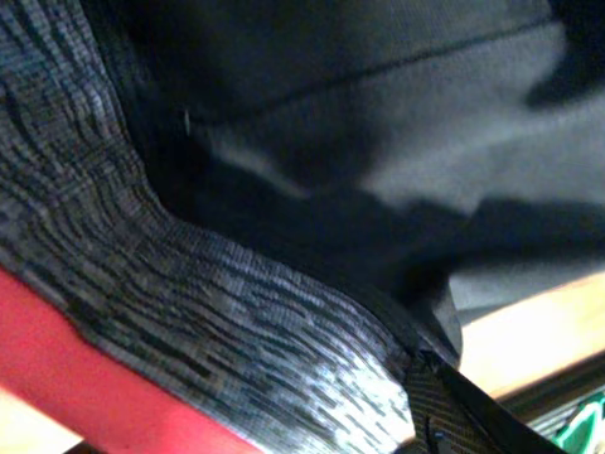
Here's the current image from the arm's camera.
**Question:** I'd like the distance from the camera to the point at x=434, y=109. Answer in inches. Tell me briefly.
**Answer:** From the lens, the point at x=434, y=109 is about 4.7 inches away.

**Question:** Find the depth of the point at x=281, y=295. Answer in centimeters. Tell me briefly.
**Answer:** The distance between the lens and the point at x=281, y=295 is 9.9 centimeters.

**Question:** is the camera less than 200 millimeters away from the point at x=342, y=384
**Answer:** yes

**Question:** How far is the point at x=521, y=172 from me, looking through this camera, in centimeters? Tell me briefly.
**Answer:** Seen from the camera, the point at x=521, y=172 lies at a depth of 15.2 centimeters.

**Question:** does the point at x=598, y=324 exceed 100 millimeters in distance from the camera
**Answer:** yes

